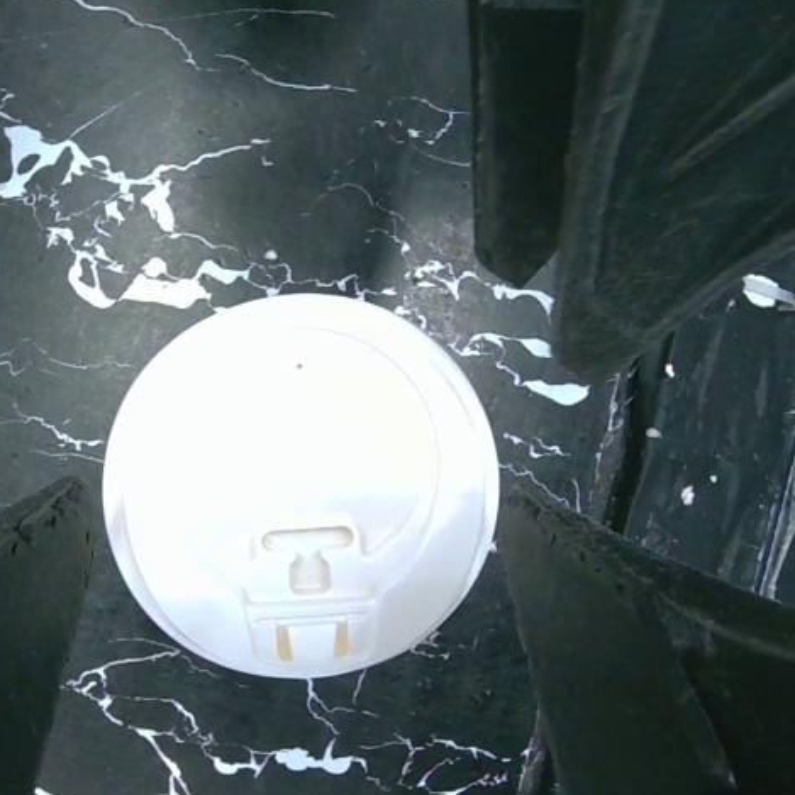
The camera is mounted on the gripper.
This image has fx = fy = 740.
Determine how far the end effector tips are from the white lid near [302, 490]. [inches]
0.3 in
